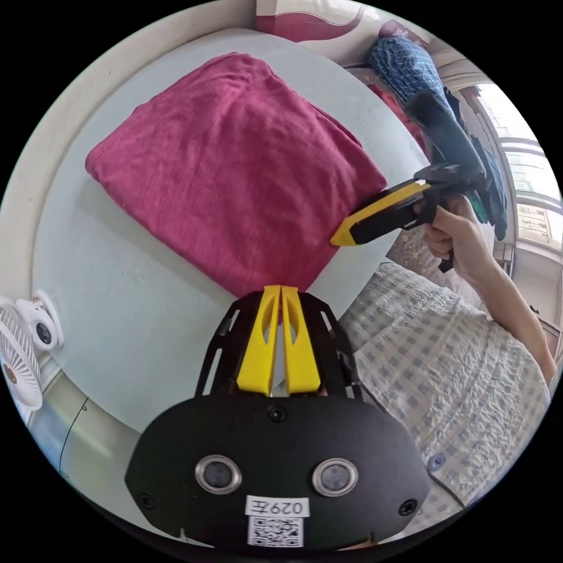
### At what distance from the camera does point (298, 401) appear?
5.0 cm.

